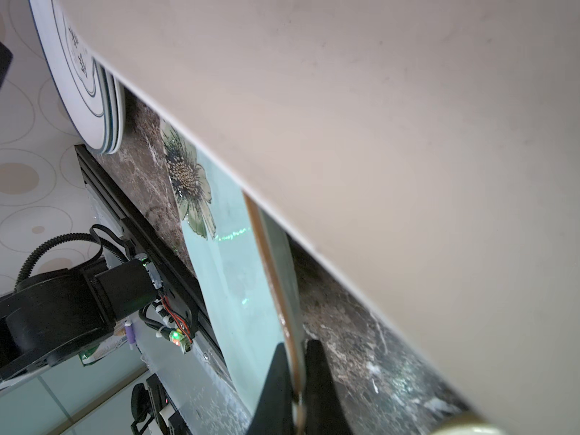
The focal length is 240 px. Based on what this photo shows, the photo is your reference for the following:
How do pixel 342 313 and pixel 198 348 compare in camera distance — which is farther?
pixel 198 348

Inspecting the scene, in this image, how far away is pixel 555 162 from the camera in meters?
0.069

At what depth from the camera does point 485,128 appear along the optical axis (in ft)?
0.252

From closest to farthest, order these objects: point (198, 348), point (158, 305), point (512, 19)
1. point (512, 19)
2. point (198, 348)
3. point (158, 305)

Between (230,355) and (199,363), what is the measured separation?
18.1 cm

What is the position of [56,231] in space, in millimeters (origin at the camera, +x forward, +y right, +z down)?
(534, -492, 28)

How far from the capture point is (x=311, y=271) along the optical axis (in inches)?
6.05

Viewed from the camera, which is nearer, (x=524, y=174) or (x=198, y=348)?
(x=524, y=174)

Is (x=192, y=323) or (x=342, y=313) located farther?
(x=192, y=323)

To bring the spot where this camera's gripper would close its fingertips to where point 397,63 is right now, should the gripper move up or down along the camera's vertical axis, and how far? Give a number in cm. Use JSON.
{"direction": "up", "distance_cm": 10.3}

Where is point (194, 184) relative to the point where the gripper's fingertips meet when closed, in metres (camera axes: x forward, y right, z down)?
(0.100, -0.078, -0.074)

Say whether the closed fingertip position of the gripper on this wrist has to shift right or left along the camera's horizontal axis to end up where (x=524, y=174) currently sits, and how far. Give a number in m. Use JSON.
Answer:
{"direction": "right", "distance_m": 0.071}

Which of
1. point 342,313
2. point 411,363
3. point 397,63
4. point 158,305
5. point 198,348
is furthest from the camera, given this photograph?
point 158,305

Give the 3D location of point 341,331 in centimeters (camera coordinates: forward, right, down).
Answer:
(15.3, 3.3, 6.7)

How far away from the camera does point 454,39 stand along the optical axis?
2.96 inches

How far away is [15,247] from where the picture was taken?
1.632 ft

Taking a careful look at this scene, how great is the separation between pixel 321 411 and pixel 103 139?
0.319 m

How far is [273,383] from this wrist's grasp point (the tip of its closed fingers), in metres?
0.024

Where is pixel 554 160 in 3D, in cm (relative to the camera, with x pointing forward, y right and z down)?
(6.9, 7.8, -1.6)

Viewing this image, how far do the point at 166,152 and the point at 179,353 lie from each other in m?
0.358

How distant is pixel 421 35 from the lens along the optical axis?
0.080 m

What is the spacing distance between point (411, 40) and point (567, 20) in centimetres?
3.9

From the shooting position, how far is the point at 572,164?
6.6cm

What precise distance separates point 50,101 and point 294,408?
0.587 metres

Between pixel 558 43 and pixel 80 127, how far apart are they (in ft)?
1.387

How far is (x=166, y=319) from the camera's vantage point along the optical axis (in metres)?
0.402

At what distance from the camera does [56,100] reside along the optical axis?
1.409 ft
